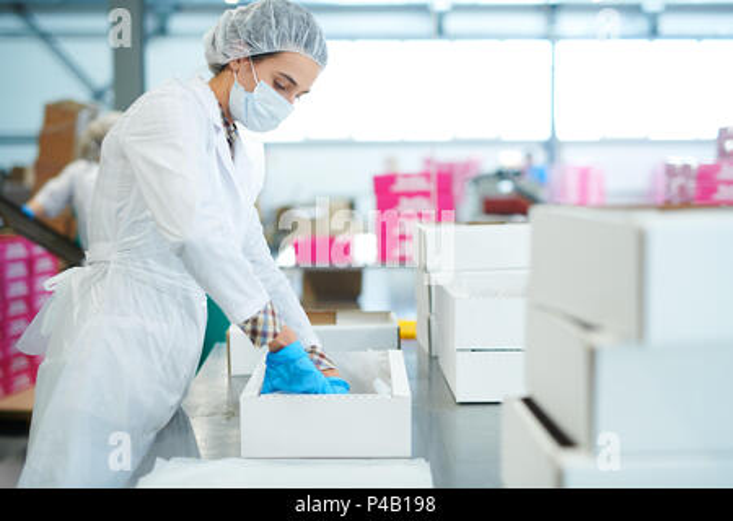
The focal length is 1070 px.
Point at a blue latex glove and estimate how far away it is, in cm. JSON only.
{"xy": [298, 373], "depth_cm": 216.4}
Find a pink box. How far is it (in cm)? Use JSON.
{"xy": [412, 183], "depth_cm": 394.4}
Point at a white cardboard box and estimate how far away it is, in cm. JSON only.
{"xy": [349, 412], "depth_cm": 205.6}
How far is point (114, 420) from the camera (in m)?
2.17
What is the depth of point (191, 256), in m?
2.14
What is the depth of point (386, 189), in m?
3.96
